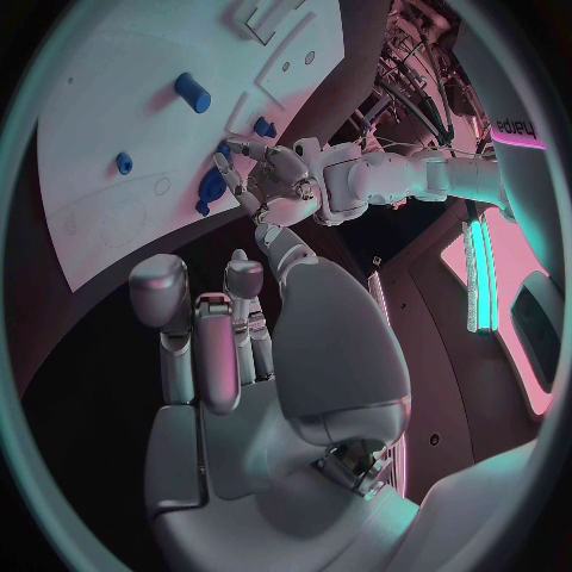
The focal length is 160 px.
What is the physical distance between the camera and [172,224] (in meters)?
0.234

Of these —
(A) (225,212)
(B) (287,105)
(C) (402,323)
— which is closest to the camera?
(B) (287,105)

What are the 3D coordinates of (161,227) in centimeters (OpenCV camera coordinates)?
(-19.6, -7.6, 21.2)

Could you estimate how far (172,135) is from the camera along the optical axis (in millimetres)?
121

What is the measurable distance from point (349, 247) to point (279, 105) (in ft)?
9.326

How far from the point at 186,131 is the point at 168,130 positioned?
25mm

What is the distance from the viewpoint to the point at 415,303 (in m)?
1.763

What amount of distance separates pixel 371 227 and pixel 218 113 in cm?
306.4

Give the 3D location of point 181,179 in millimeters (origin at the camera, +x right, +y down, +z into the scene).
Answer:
(-143, -121, 184)

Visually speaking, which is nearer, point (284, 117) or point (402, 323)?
point (284, 117)

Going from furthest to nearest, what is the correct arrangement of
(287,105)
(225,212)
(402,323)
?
(402,323), (225,212), (287,105)

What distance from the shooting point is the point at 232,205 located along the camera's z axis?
397 mm

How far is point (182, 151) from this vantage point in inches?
5.96

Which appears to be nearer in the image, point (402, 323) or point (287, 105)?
point (287, 105)

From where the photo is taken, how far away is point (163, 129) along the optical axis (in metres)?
0.107

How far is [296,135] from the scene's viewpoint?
0.362 metres

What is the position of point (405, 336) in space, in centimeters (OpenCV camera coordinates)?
(156.5, 52.0, 165.1)

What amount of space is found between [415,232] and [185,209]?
3.445m

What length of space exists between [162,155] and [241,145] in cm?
10.8

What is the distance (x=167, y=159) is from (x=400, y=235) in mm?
3357

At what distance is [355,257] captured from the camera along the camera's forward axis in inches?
110.37

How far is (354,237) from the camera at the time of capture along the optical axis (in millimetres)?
2752
